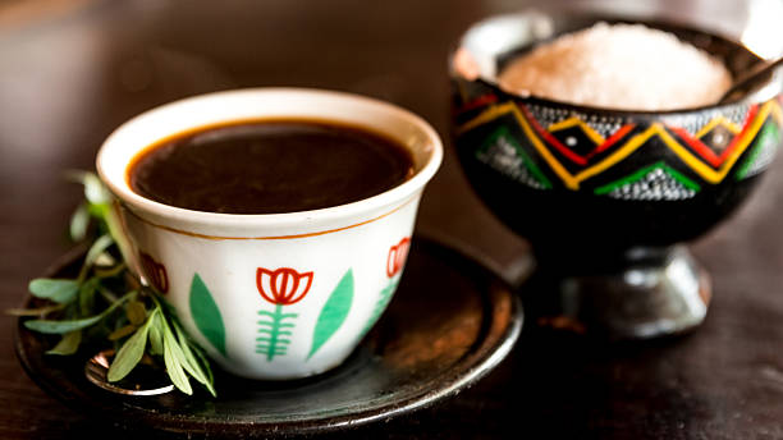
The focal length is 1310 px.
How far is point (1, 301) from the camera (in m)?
0.339
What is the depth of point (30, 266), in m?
0.354
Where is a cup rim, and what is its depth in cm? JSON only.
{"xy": [270, 218], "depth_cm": 26.8}
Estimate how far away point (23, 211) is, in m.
0.386
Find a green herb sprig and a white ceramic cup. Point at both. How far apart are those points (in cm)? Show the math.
Green herb sprig: at (113, 302), depth ≈ 30.8 cm
White ceramic cup: at (274, 255), depth ≈ 27.7 cm
Difference in the image plane ≈ 4.2 cm
Depth difference = 30.8 − 27.7 = 3.1 cm
Distance = √(difference in the image plane² + depth difference²) = √(4.2² + 3.1²) = 5.2 cm
